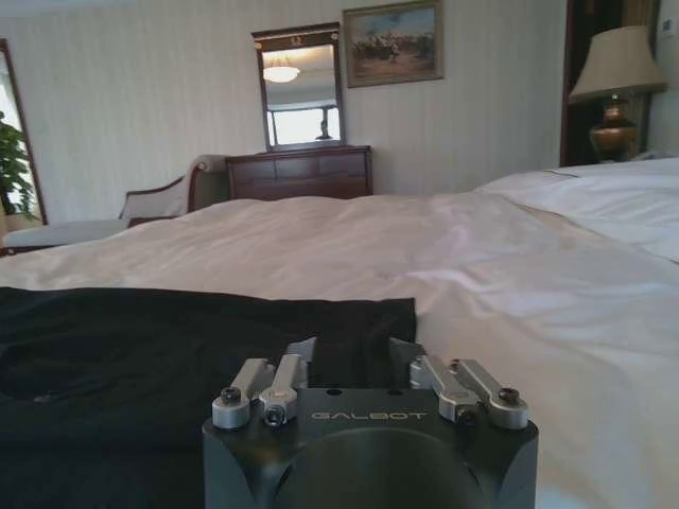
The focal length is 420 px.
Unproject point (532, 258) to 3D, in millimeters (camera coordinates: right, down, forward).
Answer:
(279, 0, 586)

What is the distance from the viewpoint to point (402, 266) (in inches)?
25.25

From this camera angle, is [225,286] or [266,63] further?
[266,63]

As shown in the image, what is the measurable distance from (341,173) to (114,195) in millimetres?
2329

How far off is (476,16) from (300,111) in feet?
5.305

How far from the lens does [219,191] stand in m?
3.460

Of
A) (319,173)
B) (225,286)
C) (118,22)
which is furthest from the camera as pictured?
(118,22)

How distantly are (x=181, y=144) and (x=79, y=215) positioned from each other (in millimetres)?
1323

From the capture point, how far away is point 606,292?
436mm

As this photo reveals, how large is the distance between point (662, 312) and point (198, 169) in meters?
3.126

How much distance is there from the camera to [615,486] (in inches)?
8.67

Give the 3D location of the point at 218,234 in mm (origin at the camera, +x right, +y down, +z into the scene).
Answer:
(-277, -55, 985)

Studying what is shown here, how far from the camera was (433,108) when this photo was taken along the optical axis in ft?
11.516

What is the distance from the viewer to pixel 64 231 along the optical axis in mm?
3423

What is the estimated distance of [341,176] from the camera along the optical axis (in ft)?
10.691

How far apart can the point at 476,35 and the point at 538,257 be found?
3.407m

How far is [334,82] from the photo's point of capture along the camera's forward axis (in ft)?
11.593

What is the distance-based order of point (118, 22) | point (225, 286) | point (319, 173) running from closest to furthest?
point (225, 286)
point (319, 173)
point (118, 22)

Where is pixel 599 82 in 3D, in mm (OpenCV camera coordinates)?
(1355, -901, 2104)

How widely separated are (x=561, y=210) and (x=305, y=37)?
3.179m

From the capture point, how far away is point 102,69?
12.324 ft

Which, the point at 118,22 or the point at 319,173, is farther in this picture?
the point at 118,22

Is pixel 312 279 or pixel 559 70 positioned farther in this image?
pixel 559 70
